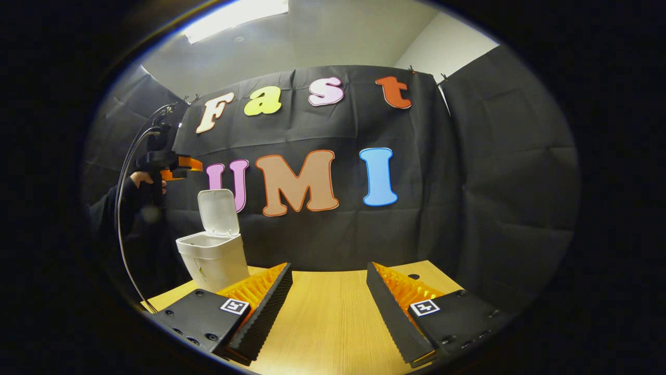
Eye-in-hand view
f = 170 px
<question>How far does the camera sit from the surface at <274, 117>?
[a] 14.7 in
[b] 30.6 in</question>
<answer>b</answer>
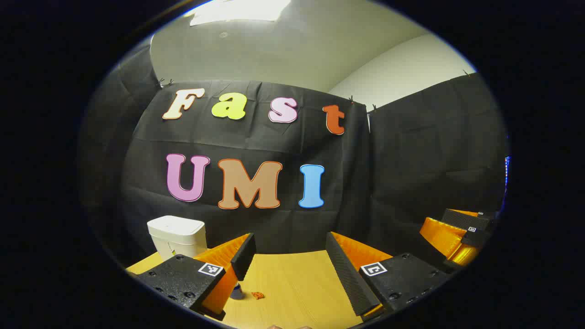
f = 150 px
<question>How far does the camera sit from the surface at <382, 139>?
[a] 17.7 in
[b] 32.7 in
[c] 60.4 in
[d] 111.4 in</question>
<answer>b</answer>
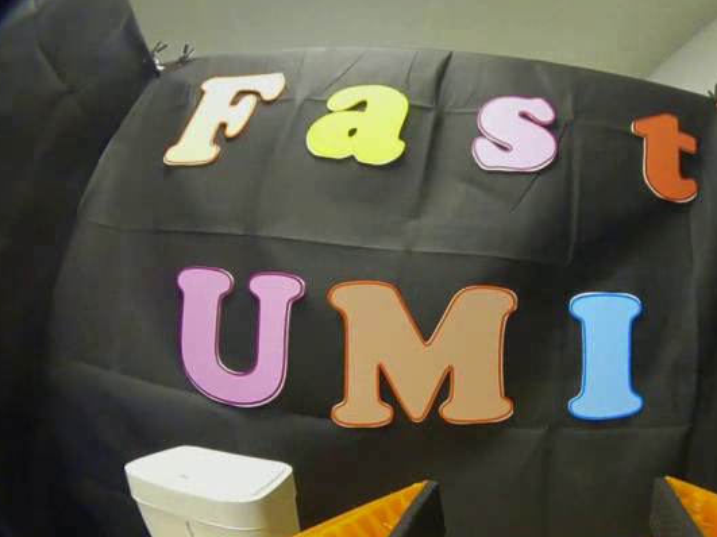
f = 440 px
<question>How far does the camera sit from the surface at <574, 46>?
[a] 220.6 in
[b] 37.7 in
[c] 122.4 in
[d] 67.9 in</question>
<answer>d</answer>
